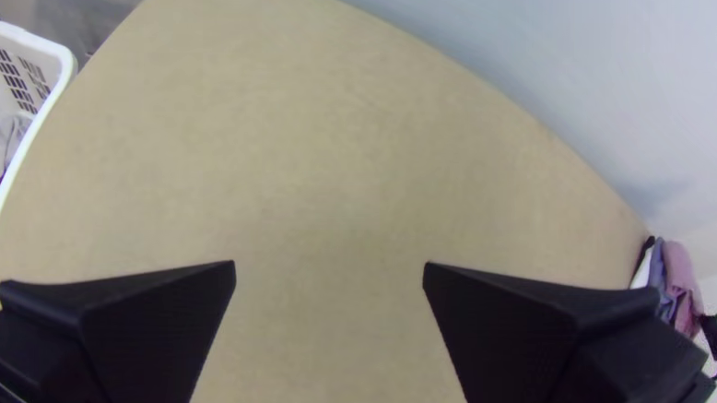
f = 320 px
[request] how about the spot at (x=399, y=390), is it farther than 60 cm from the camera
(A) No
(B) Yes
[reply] A
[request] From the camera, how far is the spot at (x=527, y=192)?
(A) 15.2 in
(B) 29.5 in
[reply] A
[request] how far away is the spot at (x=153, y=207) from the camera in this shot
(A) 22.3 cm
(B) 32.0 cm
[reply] A
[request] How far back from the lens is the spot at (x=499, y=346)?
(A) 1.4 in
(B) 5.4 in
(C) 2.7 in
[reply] C
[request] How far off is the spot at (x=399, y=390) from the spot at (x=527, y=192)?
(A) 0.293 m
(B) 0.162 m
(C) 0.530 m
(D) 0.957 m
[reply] A
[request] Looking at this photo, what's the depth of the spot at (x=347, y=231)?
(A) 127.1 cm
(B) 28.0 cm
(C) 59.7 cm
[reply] B
